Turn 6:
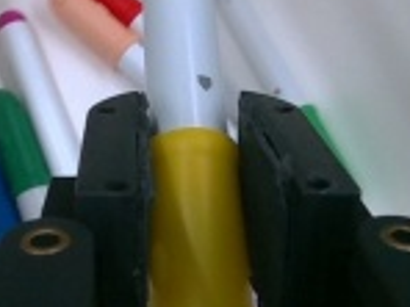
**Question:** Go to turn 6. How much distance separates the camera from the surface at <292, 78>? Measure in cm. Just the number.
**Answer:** 27.5

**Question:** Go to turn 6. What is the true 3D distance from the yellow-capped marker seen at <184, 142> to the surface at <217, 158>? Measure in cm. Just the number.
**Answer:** 0.6

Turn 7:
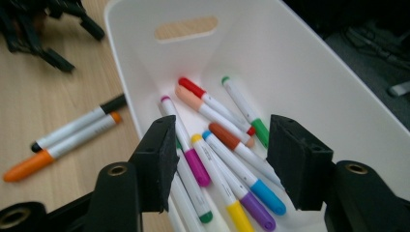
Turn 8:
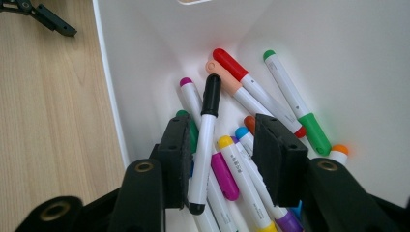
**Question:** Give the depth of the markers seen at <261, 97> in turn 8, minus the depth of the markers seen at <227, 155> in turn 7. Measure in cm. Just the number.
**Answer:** -4.0

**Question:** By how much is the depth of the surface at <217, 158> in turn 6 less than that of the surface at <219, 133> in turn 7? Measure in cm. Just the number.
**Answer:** 18.1

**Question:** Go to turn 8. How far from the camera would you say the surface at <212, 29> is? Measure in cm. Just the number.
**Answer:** 21.2

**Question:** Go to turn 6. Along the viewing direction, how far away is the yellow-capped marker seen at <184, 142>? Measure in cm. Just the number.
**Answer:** 9.9

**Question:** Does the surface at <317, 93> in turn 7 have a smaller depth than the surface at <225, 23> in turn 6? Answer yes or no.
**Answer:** yes

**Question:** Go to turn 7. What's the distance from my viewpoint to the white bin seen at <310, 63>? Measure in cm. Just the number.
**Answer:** 21.6

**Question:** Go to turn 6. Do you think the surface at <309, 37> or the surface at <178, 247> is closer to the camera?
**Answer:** surface at <178, 247>

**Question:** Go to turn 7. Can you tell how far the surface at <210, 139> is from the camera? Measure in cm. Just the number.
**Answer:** 27.2

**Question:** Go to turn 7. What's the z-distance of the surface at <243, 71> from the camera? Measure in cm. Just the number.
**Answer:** 31.3

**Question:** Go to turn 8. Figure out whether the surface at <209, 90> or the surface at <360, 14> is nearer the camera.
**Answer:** surface at <360, 14>

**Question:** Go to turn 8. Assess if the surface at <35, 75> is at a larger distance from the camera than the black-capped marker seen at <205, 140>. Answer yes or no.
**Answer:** yes

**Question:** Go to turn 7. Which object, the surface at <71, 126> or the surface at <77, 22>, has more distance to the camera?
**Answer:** surface at <77, 22>

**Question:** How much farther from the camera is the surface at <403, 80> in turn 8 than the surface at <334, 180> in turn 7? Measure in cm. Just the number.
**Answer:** 7.9

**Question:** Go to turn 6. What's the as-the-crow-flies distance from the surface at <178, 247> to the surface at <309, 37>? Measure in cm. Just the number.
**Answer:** 20.3

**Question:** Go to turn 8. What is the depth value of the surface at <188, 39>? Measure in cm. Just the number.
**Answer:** 21.3

